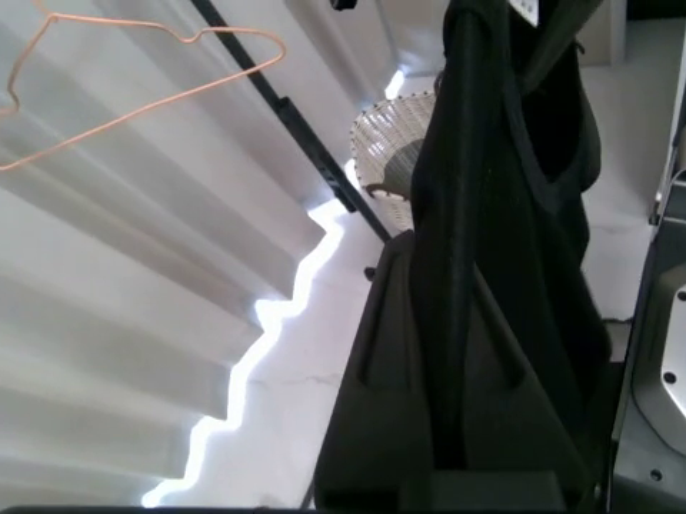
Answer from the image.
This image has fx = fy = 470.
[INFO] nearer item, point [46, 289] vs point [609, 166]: point [46, 289]
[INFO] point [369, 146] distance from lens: 108.1 cm
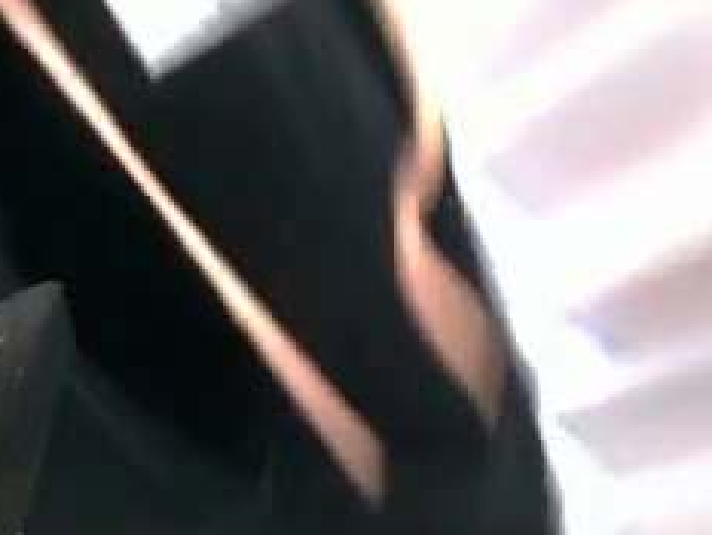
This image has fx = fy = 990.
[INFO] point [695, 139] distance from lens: 118.8 cm
